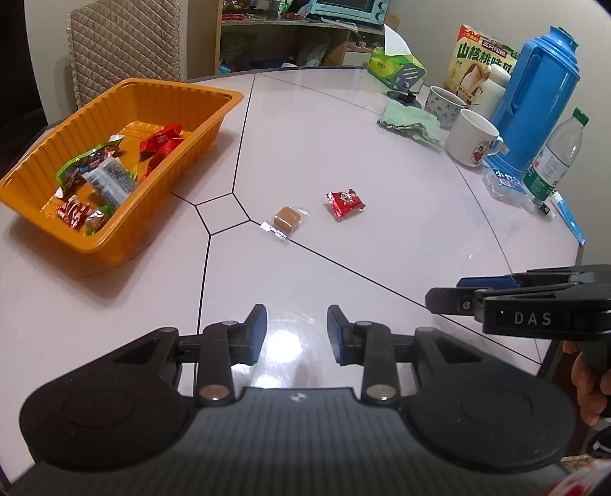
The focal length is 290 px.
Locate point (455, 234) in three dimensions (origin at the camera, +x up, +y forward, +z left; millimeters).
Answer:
(9, 334, -204)

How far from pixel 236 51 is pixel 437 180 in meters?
1.220

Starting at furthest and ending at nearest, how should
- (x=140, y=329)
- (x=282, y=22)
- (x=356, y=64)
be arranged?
(x=356, y=64) > (x=282, y=22) > (x=140, y=329)

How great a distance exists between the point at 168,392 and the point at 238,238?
225 millimetres

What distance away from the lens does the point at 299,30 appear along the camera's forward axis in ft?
3.875

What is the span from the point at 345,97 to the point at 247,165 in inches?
12.43

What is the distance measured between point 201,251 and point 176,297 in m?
0.053

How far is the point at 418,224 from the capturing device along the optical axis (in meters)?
0.331

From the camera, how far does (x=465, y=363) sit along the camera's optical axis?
0.210 feet

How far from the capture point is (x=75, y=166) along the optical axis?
0.835 feet

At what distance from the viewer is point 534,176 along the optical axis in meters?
0.378

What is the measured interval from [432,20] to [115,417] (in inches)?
58.36

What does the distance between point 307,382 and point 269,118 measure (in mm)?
380

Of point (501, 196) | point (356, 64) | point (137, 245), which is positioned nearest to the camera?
point (137, 245)

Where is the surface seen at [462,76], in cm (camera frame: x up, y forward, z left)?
(41.4, 54.1, -41.2)

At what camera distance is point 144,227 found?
0.263m

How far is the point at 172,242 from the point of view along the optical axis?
0.259 meters

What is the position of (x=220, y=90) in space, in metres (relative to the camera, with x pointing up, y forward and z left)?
(0.197, 0.327, 0.103)

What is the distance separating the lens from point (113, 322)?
20.1 centimetres

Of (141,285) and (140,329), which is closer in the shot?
(140,329)

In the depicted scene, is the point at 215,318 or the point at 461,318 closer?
the point at 215,318

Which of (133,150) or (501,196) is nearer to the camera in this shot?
(133,150)

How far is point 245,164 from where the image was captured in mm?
344
